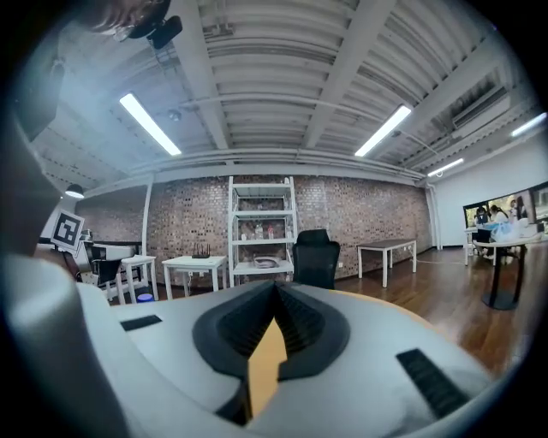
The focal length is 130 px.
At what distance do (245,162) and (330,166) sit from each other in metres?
1.902

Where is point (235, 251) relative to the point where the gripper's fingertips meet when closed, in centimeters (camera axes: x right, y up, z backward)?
(-69.0, -53.9, -212.6)

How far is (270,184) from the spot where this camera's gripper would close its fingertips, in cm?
185.1

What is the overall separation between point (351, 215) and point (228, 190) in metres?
2.663

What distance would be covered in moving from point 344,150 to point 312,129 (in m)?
1.295

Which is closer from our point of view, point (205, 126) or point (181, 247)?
point (205, 126)

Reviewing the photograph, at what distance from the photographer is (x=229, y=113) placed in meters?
1.619

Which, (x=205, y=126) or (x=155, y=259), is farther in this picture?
(x=155, y=259)

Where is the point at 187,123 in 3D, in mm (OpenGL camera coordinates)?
(-1434, 1573, -1652)

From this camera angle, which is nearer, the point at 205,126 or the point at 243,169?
the point at 205,126

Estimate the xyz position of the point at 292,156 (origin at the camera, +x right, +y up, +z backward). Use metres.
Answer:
(0.337, 1.143, -2.262)

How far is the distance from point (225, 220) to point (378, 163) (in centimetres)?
349.2

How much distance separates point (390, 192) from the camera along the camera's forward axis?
2863 millimetres

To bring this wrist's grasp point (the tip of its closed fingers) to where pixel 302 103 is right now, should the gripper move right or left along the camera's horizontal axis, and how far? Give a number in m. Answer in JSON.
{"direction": "right", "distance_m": 0.418}

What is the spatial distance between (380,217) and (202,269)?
379.2 cm

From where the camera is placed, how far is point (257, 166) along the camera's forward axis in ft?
8.467

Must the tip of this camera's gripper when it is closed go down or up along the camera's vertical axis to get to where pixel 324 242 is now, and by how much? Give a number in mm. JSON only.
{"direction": "down", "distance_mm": 180}

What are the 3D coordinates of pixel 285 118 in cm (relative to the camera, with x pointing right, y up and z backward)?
(18.4, 160.6, -180.0)

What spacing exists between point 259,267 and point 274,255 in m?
0.622

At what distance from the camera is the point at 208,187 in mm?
2475

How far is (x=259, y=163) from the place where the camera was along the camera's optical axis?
260.6 cm

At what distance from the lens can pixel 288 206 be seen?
7.087 feet

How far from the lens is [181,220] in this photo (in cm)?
233.2

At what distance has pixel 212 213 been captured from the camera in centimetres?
239.6

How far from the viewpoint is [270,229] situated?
184.5 cm
